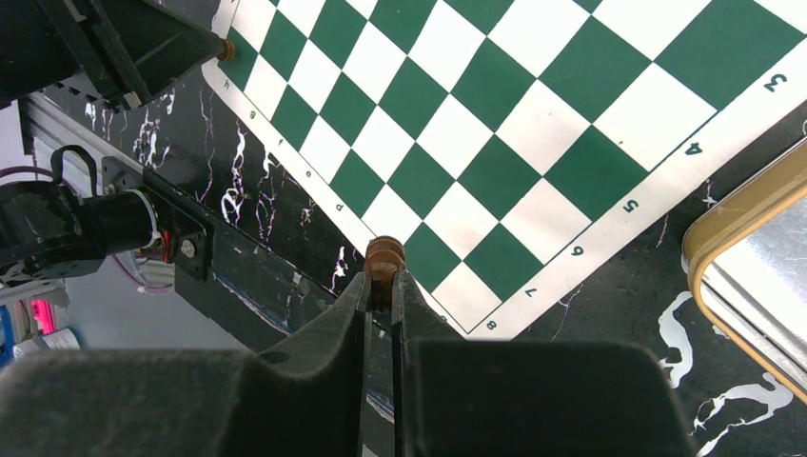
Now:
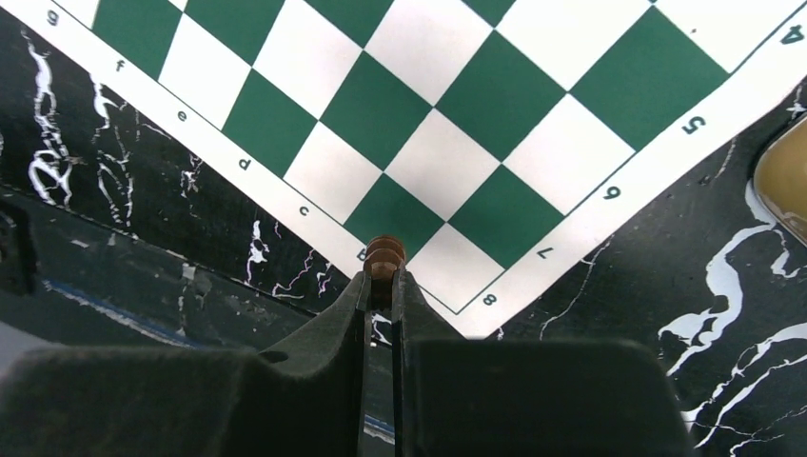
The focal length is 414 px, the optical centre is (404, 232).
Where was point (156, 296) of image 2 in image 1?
[274, 293]
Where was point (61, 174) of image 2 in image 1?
[237, 204]
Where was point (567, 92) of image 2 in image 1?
[542, 177]
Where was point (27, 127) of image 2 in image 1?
[226, 174]
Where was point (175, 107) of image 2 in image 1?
[305, 168]
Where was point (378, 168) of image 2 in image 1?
[419, 218]
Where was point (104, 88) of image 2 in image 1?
[270, 154]
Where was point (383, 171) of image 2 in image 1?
[422, 220]
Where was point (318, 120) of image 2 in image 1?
[385, 183]
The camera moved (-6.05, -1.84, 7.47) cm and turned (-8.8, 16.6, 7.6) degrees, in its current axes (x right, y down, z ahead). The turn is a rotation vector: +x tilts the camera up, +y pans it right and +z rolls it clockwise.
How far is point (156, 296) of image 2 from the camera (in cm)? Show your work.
In image 1: (274, 293)
Lens distortion: small
With the camera's turn undone = (274, 293) rotated by (8.8, -16.6, -7.6) degrees = (135, 260)
Shift in y = 260 − 296 = -36 px
Pixels from centre = 260 − 232 = 28 px
Depth = (focal length × move down − pixels from centre × move ahead) ÷ shift = (414 × (-1.84) − 28 × 7.47) ÷ (-36) = (-761.76 − 209.16) ÷ (-36) = -970.92 ÷ (-36) = 27.0 cm
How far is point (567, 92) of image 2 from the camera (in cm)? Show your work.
In image 1: (542, 177)
Lens distortion: small
With the camera's turn undone = (542, 177) rotated by (8.8, -16.6, -7.6) degrees = (407, 105)
Shift in x = 407 − 567 = -160 px
Pixels from centre = 407 − 404 = 3 px
Depth = (focal length × move right − pixels from centre × move ahead) ÷ shift = (414 × (-6.05) − 3 × 7.47) ÷ (-160) = (-2504.7 − 22.41) ÷ (-160) = -2527.11 ÷ (-160) = 15.8 cm
